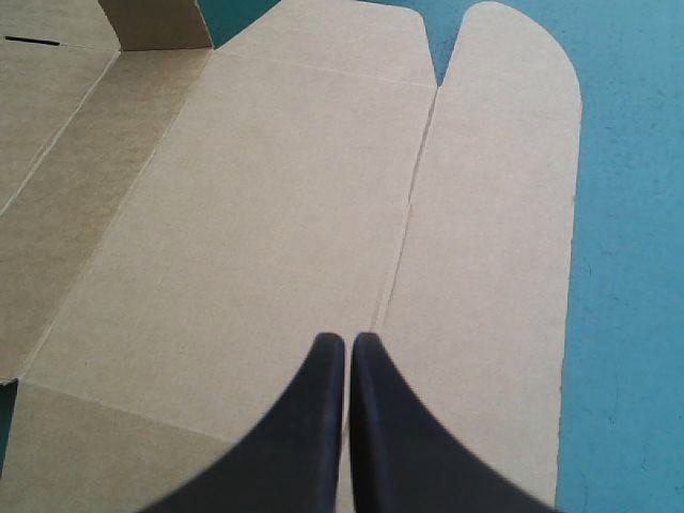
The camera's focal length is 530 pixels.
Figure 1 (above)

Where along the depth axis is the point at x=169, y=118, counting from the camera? Approx. 402 mm
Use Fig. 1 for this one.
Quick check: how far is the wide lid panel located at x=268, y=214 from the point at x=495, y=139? Approx. 165 mm
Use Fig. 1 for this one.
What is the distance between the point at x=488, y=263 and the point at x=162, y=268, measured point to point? Approx. 199 mm
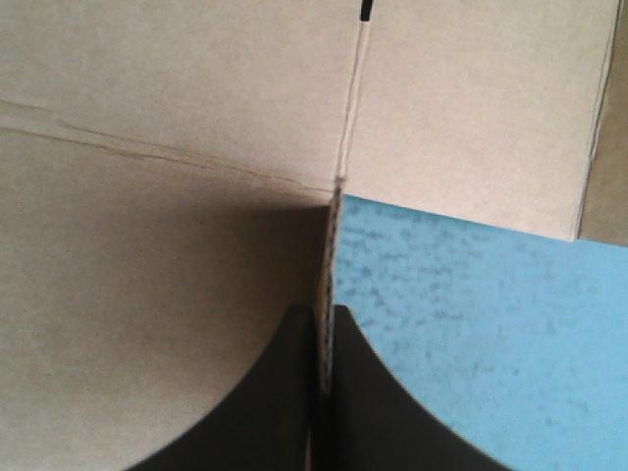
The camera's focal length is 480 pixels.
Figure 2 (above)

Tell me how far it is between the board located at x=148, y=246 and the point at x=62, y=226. Approx. 27 mm
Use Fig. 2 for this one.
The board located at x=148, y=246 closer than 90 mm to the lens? Nope
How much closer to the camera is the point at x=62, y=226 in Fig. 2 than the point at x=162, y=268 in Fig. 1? 170 mm
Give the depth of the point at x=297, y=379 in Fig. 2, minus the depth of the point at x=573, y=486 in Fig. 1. -164 mm
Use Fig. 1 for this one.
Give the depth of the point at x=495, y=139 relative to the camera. Approx. 368 mm
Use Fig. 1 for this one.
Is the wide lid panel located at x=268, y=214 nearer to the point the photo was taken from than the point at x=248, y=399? Nope
